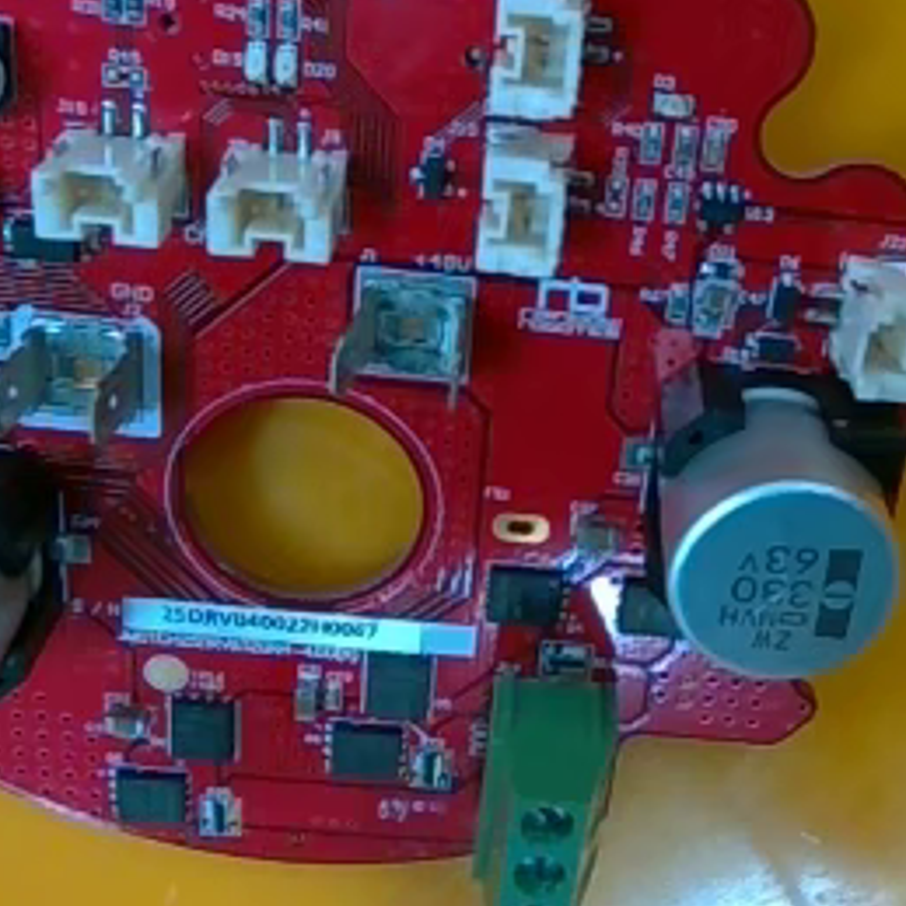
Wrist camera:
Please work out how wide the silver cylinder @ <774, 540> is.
1.7cm.
